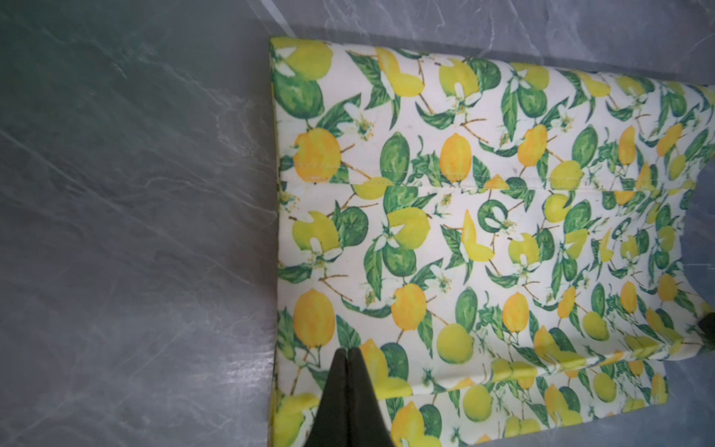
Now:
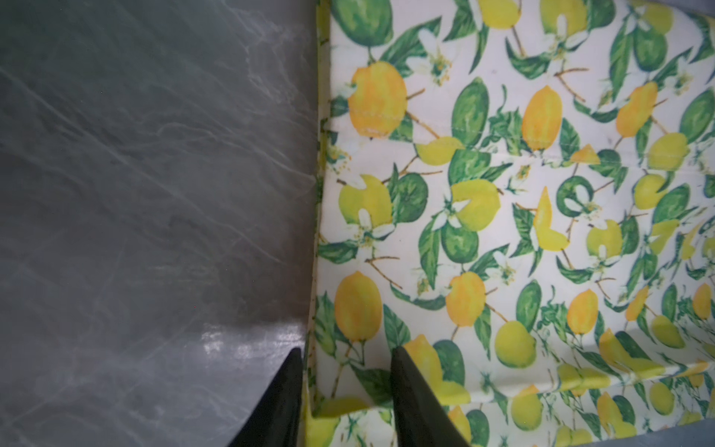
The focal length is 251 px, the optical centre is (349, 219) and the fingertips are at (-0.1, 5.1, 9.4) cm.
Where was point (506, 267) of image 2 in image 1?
[442, 277]
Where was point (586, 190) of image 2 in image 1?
[501, 211]
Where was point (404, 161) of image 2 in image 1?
[344, 198]
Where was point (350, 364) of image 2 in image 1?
[307, 366]
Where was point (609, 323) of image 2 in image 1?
[542, 320]
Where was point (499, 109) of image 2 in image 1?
[419, 153]
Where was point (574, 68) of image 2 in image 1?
[475, 119]
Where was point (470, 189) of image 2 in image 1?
[404, 215]
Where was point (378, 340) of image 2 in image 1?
[332, 345]
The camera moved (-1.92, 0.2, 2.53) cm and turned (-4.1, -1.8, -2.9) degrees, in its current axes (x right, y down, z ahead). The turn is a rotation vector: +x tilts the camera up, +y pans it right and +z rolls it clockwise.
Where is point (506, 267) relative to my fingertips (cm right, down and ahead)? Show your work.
In image 1: (442, 277)
Lens distortion: small
Without the rotation = (442, 277) rotated by (4.1, 1.8, 2.9) degrees = (447, 264)
Parallax in x = 447 - 506 = -59 px
Pixels from centre = 447 - 349 = 98 px
Depth = (focal length * move right - pixels from centre * move ahead) / parallax = (251 * (-1.92) - 98 * 2.53) / (-59) = (-481.92 - 247.94) / (-59) = -729.86 / (-59) = 12.4 cm
Right of the camera: about 7.8 cm
Down from the camera: about 2.2 cm
From the fingertips = (right, down, depth) - fingertips = (7.8, 2.2, 12.4) - (-0.1, 5.1, 9.4) = (7.9, -2.9, 3.0) cm
Would closing now pinch that exact spot? no
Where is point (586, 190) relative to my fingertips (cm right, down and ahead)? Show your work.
In image 1: (501, 211)
Lens distortion: small
Without the rotation = (501, 211) rotated by (4.1, 1.8, 2.9) degrees = (513, 201)
Parallax in x = 513 - 586 = -73 px
Pixels from centre = 513 - 349 = 164 px
Depth = (focal length * move right - pixels from centre * move ahead) / parallax = (251 * (-1.92) - 164 * 2.53) / (-73) = (-481.92 - 414.92) / (-73) = -896.84 / (-73) = 12.3 cm
Right of the camera = (x - centre x) * depth / focal length = (586 - 349) * 12.3 / 251 = 11.6 cm
Down from the camera = (y - centre y) * depth / focal length = (190 - 219) * 12.3 / 251 = -1.4 cm
From the fingertips = (right, down, depth) - fingertips = (11.6, -1.4, 12.3) - (-0.1, 5.1, 9.4) = (11.7, -6.5, 2.9) cm
Would closing now pinch that exact spot? no
